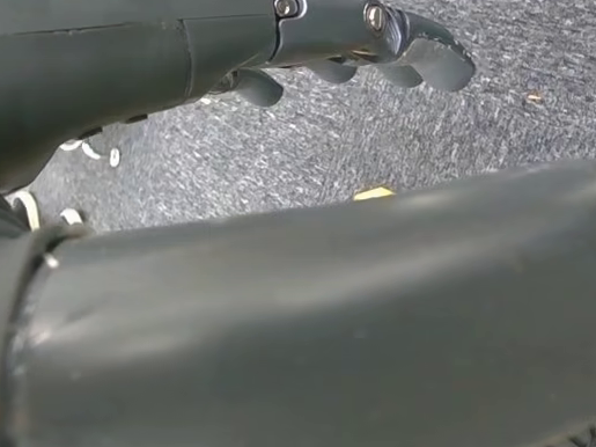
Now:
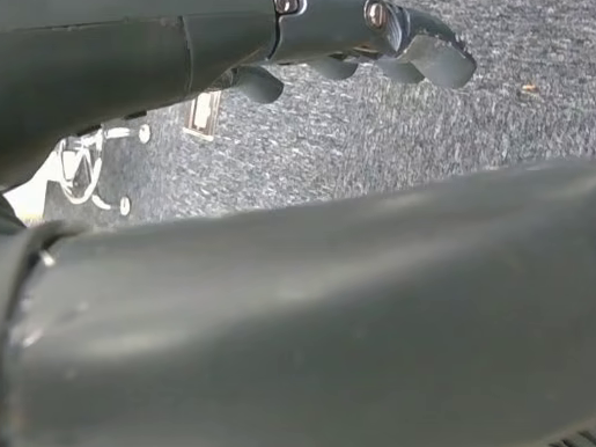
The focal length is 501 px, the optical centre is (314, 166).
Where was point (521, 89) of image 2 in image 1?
[527, 98]
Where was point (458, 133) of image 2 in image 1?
[458, 134]
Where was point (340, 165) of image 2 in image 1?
[336, 148]
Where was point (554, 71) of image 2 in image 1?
[563, 85]
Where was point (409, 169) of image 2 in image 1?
[404, 162]
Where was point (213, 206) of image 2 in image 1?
[203, 171]
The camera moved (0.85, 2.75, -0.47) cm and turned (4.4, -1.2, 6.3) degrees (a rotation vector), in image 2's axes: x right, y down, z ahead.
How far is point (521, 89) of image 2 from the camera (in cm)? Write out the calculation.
In image 1: (527, 98)
Lens distortion: small
Corrected for the turn = (527, 98) rotated by (-4.4, 1.2, -6.3) degrees = (531, 113)
Disparity in y = 113 - 89 = 24 px
Pixels from centre = 113 - 166 = -53 px
Depth = (focal length * move down - pixels from centre * move ahead) / disparity = (501 * 2.75 - (-53) * (-0.47)) / 24 = (1377.75 - 24.91) / 24 = 1352.84 / 24 = 56.4 cm
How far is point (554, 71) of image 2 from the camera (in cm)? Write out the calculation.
In image 1: (563, 85)
Lens distortion: small
Corrected for the turn = (563, 85) rotated by (-4.4, 1.2, -6.3) degrees = (565, 96)
Disparity in y = 96 - 71 = 25 px
Pixels from centre = 96 - 166 = -70 px
Depth = (focal length * move down - pixels from centre * move ahead) / disparity = (501 * 2.75 - (-70) * (-0.47)) / 25 = (1377.75 - 32.9) / 25 = 1344.85 / 25 = 53.8 cm
